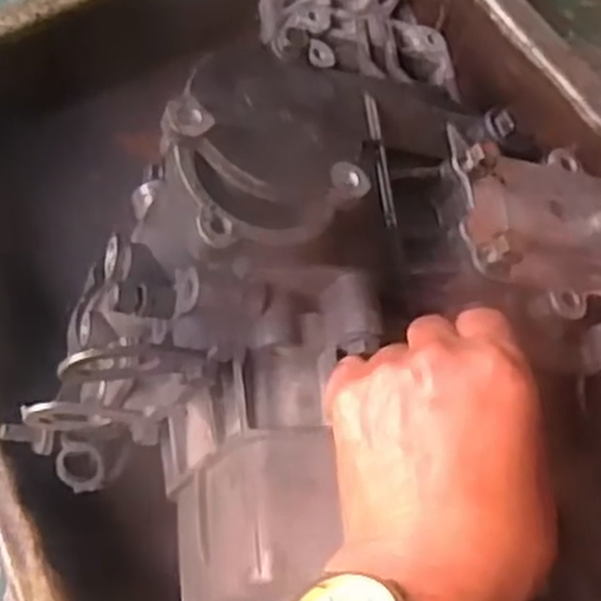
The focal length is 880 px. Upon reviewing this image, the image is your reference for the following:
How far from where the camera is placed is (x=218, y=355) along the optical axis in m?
0.37

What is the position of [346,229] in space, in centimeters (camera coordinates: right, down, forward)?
(2.1, -3.4, 41.7)

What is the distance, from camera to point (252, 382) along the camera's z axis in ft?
1.24

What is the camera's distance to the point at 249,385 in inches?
14.88

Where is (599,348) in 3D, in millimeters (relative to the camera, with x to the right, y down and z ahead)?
(138, 22, 431)

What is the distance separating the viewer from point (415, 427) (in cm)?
31.8

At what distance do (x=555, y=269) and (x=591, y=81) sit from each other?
189 millimetres

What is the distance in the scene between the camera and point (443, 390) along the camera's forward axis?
12.49 inches

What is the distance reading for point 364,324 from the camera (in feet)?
1.21

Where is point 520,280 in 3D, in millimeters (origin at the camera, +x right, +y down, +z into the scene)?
(102, -10, 425)

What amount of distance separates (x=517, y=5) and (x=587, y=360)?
0.28m

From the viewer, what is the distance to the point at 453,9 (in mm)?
627

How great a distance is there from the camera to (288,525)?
0.36 metres

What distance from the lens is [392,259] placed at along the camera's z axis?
1.376 ft
